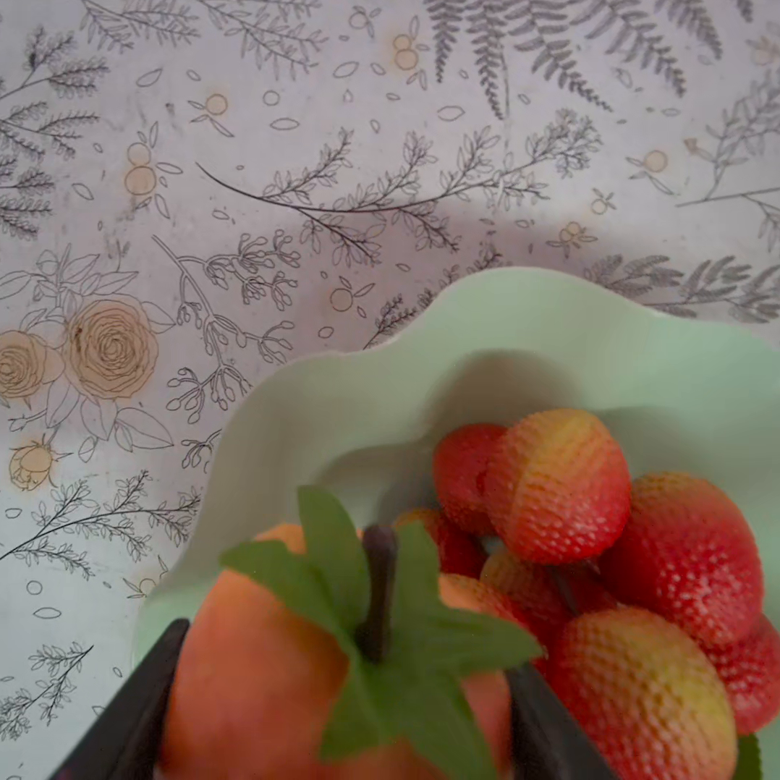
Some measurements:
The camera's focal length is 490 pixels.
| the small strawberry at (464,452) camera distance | 159 millimeters. |
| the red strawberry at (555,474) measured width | 36 millimeters. |
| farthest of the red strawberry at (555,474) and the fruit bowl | The fruit bowl. |
